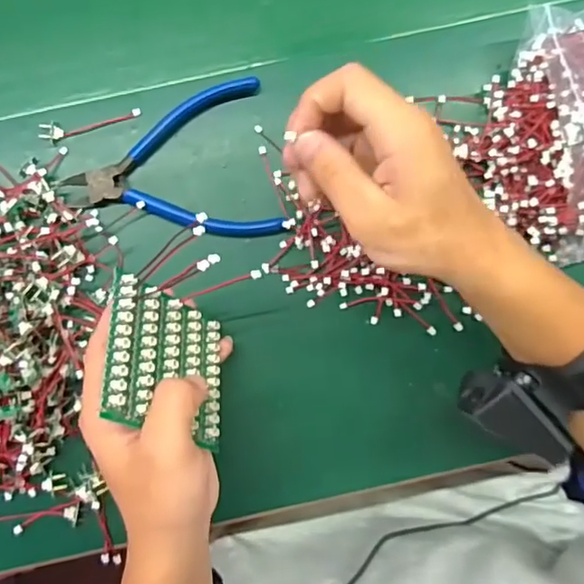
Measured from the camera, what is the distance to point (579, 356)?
0.995 ft

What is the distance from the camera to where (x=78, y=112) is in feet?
1.261

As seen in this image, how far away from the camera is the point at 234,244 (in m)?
0.394

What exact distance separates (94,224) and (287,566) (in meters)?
0.306

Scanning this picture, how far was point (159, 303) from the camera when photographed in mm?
326

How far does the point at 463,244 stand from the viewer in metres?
0.280

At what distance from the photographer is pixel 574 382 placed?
0.309 meters

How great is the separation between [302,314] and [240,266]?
2.10 inches

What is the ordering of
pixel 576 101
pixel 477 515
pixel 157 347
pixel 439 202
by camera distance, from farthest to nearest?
pixel 477 515, pixel 576 101, pixel 157 347, pixel 439 202

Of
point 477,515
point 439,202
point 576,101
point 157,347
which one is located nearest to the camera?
point 439,202

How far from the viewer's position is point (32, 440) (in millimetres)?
367

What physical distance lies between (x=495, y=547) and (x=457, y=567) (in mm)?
31

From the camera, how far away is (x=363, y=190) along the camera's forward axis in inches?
10.90

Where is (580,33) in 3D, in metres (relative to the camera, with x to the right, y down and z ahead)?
(0.191, -0.173, 0.389)

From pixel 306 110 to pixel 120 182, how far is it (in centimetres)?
16.1

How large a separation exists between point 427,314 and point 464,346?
0.033m

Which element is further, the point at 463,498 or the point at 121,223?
the point at 463,498

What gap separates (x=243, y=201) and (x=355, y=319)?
0.110m

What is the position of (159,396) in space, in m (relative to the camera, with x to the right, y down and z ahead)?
(-0.066, 0.051, 0.286)

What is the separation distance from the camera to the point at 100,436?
0.291m

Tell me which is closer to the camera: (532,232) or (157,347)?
(157,347)

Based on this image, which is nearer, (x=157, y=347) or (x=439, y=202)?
(x=439, y=202)

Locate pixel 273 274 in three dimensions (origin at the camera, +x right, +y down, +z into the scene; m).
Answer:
(-0.013, -0.012, 0.390)
